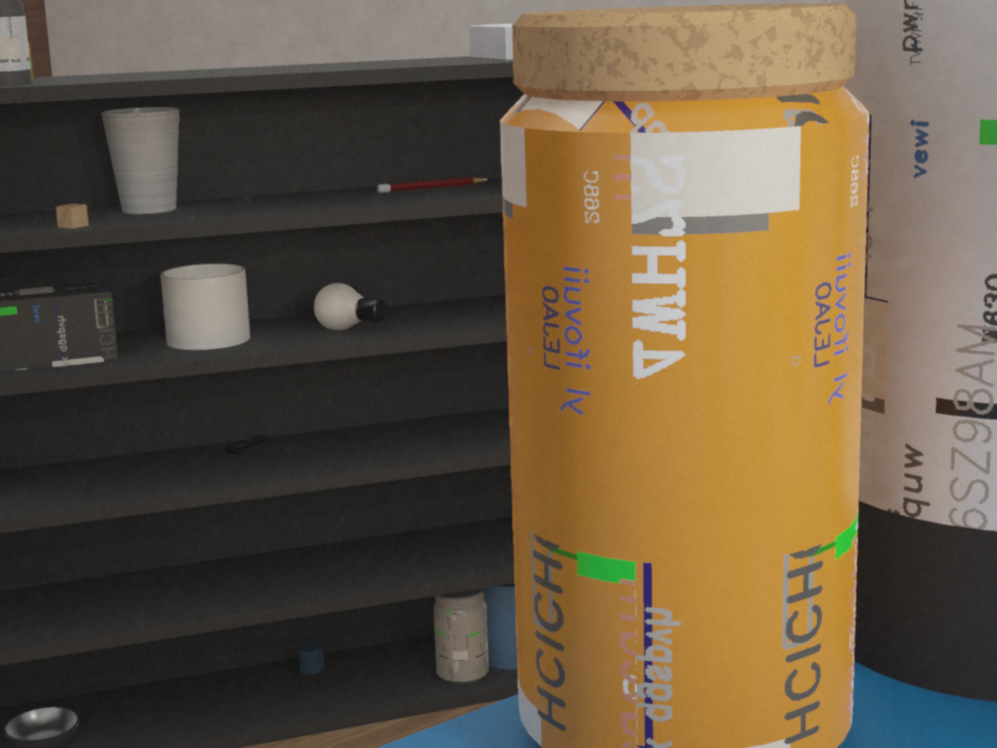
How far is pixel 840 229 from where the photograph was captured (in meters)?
0.28

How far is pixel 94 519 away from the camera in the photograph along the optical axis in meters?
1.60

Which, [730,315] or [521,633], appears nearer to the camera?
[730,315]

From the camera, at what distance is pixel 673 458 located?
0.28m

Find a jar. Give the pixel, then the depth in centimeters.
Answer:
(685, 372), 27.3 centimeters

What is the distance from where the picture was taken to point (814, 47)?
26.8 cm

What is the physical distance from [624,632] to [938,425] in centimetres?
8.9

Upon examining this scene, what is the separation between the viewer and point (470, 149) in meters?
1.83

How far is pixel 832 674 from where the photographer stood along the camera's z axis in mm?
301

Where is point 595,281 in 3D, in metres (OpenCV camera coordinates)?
(0.017, -0.017, 0.274)

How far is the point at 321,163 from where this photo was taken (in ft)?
5.82

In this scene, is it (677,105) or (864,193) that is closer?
(677,105)

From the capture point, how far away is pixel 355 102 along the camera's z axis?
1770mm

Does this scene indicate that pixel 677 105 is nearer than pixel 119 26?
Yes

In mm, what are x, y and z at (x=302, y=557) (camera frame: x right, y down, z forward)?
(-236, 221, 1838)

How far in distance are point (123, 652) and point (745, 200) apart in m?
1.68

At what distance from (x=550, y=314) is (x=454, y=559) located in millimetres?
1550
